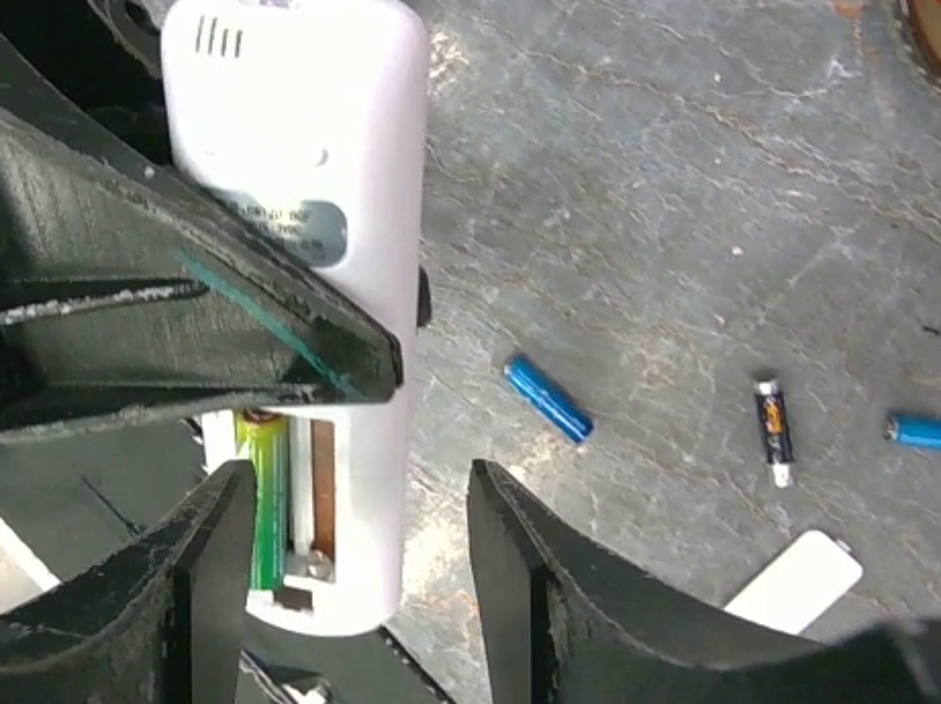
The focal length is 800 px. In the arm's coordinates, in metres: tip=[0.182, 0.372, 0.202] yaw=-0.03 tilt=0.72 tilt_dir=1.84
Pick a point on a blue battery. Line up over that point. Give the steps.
Blue battery: at (525, 376)
Where the gripper would land: (373, 458)
Gap right in the image ~ 0.021 m
Gap up in the image ~ -0.014 m, after correcting for the viewing angle (in raw pixels, the point is above the landing spot)
Image right, in the arm's axes = (cos(yaw), sin(yaw)) = (cos(-0.03), sin(-0.03)) = (1.000, -0.030)
Image up, in the arm's axes = (-sin(yaw), cos(yaw)) = (0.030, 1.000)
Move = gap right * image right + gap up * image up = 0.021 * (1.000, -0.030) + (-0.014) * (0.030, 1.000) = (0.021, -0.015) m
Target = tip + move = (0.182, 0.372) + (0.021, -0.015) = (0.203, 0.357) m
Distance to move = sqrt(0.021**2 + (-0.015)**2) = 0.026 m
Lined up already (within 0.02 m)? 0.026 >= 0.02, so no
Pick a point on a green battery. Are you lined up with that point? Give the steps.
Green battery: at (262, 433)
Where the gripper would land: (373, 458)
Gap right in the image ~ -0.021 m
Gap up in the image ~ 0.005 m
Image right, in the arm's axes = (cos(yaw), sin(yaw)) = (cos(-0.03), sin(-0.03)) = (1.000, -0.030)
Image up, in the arm's axes = (-sin(yaw), cos(yaw)) = (0.030, 1.000)
Move = gap right * image right + gap up * image up = -0.021 * (1.000, -0.030) + 0.005 * (0.030, 1.000) = (-0.021, 0.006) m
Target = tip + move = (0.182, 0.372) + (-0.021, 0.006) = (0.161, 0.378) m
Distance to move = sqrt((-0.021)**2 + 0.006**2) = 0.022 m
Lined up (within 0.02 m)? 0.022 >= 0.02, so no
